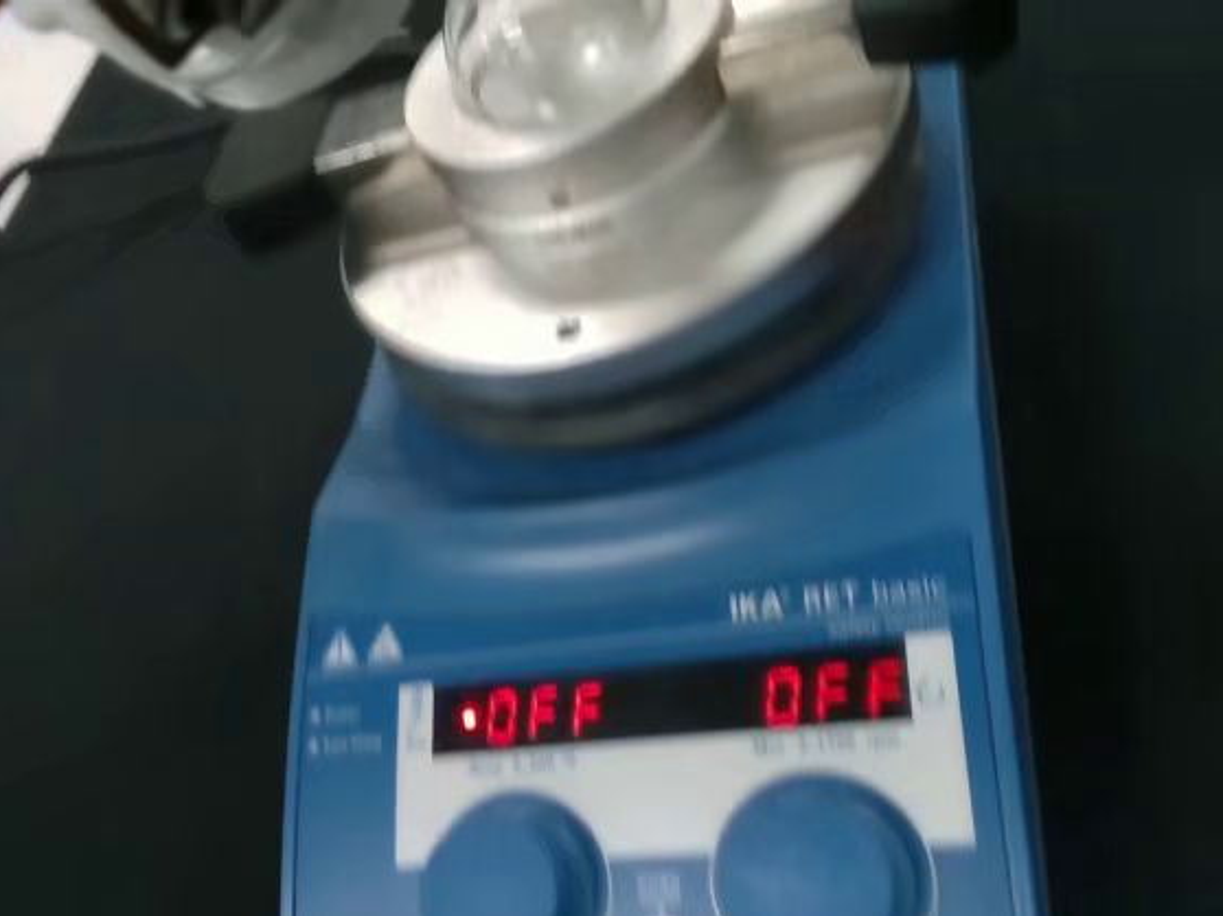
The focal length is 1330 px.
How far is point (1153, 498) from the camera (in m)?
0.31
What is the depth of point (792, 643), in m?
0.27
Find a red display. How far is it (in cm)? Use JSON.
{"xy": [792, 691], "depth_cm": 26.7}
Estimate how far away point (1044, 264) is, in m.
0.36
